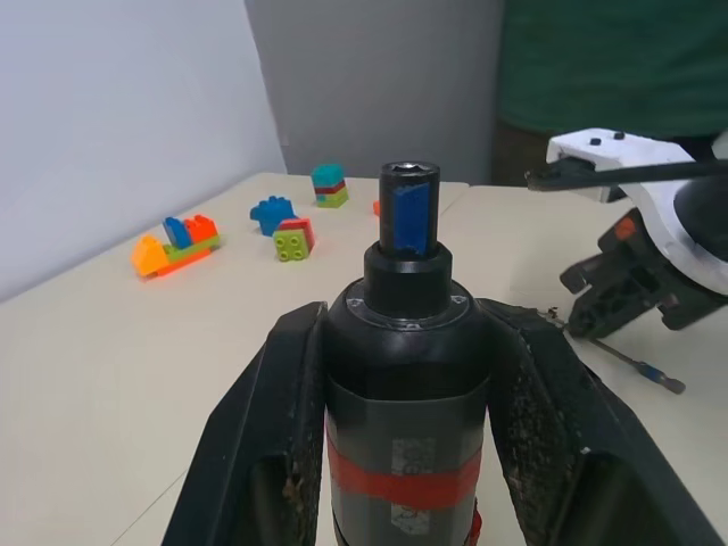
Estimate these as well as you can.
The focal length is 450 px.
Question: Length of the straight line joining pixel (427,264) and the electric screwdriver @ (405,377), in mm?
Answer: About 20 millimetres apart.

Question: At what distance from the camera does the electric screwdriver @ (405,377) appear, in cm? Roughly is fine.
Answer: 8 centimetres or so.

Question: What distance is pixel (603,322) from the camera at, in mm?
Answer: Pixel (603,322) sits about 271 millimetres away.

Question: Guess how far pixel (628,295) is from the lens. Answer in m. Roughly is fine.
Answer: Pixel (628,295) sits about 0.25 metres away.

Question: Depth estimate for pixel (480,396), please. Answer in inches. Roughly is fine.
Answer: Its depth is about 3 inches.

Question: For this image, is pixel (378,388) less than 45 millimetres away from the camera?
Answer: nope

